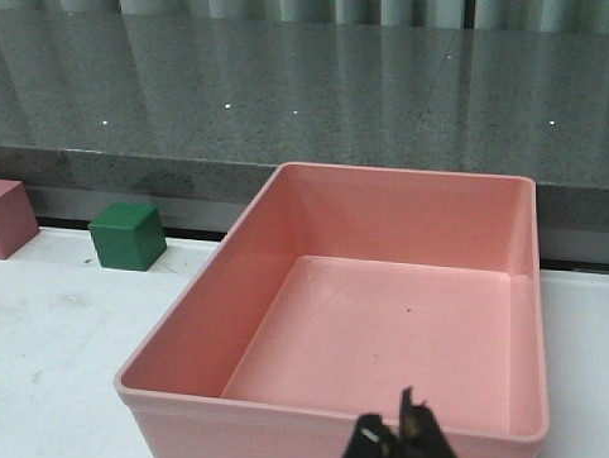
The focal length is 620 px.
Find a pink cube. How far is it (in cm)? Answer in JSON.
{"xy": [12, 224], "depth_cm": 64.9}
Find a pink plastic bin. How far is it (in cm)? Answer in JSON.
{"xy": [361, 284], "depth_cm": 60.0}
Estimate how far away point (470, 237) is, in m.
0.60
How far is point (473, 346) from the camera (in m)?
0.53
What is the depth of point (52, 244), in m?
0.67
